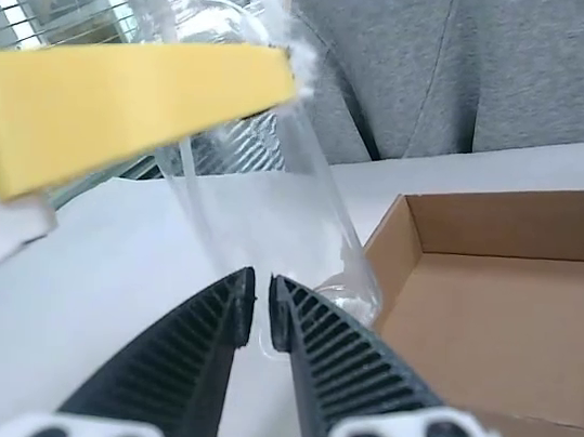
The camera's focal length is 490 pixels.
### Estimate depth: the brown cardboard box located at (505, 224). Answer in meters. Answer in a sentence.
That's 0.316 m.

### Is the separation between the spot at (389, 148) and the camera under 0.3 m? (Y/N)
N

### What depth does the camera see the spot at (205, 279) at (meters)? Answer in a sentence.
It's 0.454 m away.

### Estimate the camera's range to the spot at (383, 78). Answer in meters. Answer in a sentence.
Its depth is about 0.462 m.

